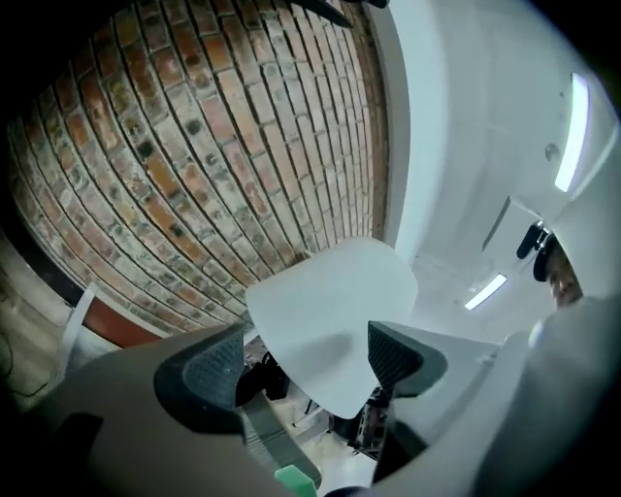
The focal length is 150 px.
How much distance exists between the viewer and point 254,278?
530 millimetres

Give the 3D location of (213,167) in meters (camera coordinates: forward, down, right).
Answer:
(0.293, -0.202, -0.232)

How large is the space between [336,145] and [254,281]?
609mm

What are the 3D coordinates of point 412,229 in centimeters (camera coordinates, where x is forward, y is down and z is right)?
(129.6, -21.1, 104.1)

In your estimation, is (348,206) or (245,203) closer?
(245,203)

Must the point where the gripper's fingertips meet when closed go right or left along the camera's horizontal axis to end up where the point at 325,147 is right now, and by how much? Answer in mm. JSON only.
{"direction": "right", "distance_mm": 50}

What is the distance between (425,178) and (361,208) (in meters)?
0.747

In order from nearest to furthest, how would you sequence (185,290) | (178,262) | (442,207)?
1. (178,262)
2. (185,290)
3. (442,207)

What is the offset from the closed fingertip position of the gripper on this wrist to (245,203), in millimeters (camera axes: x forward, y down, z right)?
(278, -188, -191)

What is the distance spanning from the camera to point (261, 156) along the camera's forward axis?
1.162ft

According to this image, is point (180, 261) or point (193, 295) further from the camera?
point (193, 295)

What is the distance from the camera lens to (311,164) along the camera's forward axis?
466mm

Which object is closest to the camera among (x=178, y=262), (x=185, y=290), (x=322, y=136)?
(x=178, y=262)

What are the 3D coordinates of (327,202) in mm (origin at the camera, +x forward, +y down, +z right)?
(598, -202, 76)

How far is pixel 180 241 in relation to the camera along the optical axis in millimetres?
313

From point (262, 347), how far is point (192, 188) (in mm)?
925

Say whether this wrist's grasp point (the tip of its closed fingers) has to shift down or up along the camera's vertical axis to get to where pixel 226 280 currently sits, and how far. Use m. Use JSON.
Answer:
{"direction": "down", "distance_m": 0.047}

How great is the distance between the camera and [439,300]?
104.78 inches

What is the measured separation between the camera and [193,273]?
369 mm

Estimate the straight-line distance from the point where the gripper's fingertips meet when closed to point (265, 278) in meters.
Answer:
0.493

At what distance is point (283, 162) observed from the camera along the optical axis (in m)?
0.402

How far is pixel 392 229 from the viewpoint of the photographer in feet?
3.344

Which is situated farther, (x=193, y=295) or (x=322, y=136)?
(x=322, y=136)

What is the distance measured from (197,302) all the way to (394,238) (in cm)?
124.9

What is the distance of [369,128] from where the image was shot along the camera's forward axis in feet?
1.799

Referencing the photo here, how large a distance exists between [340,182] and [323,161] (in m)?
0.133

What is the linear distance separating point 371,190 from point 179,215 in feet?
2.858
